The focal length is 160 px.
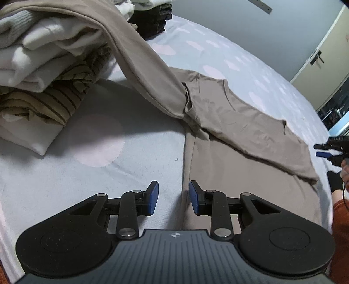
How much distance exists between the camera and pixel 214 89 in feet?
1.141

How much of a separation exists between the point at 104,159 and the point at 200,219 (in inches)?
5.02

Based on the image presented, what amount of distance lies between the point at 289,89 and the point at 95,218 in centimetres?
122.4

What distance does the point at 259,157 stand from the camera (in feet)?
0.881

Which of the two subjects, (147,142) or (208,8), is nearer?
(147,142)

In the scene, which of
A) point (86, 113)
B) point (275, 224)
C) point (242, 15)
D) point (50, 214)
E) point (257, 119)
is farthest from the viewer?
point (242, 15)

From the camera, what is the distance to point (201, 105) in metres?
0.284

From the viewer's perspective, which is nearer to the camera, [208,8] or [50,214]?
[50,214]

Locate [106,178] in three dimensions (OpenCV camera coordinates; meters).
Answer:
(-0.072, 0.034, 0.159)

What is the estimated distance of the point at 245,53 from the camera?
0.894m

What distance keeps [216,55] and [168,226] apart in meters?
0.591

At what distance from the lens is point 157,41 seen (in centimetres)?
40.5

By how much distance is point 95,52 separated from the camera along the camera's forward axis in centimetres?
16.0

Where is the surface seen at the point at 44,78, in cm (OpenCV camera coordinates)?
(-10.5, -5.4, 9.0)

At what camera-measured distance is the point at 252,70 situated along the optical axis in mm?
640

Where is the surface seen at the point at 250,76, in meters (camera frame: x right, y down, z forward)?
(0.297, -0.270, 0.549)

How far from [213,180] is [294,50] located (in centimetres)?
227.9

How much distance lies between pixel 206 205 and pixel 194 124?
0.154 metres

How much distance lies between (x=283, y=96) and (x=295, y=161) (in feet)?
1.507

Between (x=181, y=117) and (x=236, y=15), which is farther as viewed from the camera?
(x=236, y=15)

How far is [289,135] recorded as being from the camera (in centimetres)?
39.9

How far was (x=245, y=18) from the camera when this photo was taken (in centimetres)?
132.3

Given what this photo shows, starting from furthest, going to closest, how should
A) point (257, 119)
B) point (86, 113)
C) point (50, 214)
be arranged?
point (257, 119), point (86, 113), point (50, 214)
